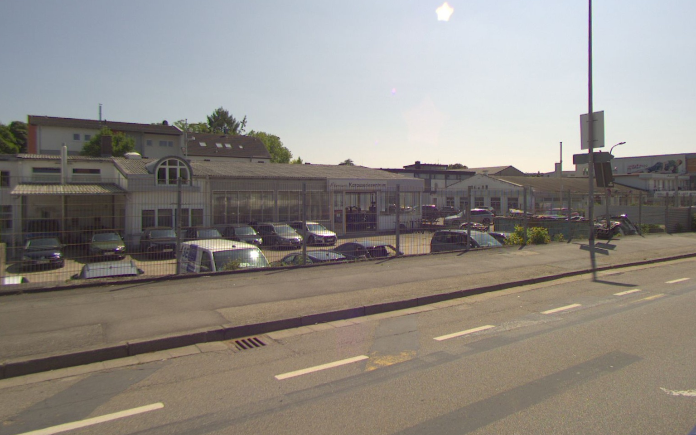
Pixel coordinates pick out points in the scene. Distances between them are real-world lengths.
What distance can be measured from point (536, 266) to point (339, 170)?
34.0 metres

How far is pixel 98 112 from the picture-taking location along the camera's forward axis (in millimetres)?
67392

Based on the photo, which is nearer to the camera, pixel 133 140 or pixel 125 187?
pixel 125 187

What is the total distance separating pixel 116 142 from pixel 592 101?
189 ft

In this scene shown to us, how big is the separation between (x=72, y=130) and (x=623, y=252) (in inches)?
2554

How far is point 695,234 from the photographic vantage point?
18.1 m

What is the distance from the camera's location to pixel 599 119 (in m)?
14.9

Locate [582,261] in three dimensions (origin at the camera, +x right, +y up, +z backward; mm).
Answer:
(5590, -995, -10685)

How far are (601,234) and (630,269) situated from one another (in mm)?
5859

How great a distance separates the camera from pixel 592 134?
15.0m

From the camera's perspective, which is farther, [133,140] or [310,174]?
[133,140]

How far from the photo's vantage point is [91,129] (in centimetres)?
6004

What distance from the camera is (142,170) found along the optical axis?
3102 cm

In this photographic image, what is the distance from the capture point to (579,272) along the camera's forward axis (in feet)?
31.4

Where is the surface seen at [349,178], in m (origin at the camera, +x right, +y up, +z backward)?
(0.09, 3.15, -37.70)

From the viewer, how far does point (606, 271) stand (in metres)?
9.85

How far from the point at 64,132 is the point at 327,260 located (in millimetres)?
61764

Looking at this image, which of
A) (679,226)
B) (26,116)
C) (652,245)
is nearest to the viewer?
(652,245)

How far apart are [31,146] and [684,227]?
70310 millimetres

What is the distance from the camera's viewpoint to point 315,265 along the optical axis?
9.38 metres

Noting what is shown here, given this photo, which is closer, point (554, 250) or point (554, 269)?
point (554, 269)

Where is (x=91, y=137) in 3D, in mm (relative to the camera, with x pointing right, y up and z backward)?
(-34201, 10210, -60087)

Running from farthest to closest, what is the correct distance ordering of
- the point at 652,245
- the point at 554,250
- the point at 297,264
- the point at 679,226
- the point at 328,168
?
the point at 328,168 → the point at 679,226 → the point at 652,245 → the point at 554,250 → the point at 297,264
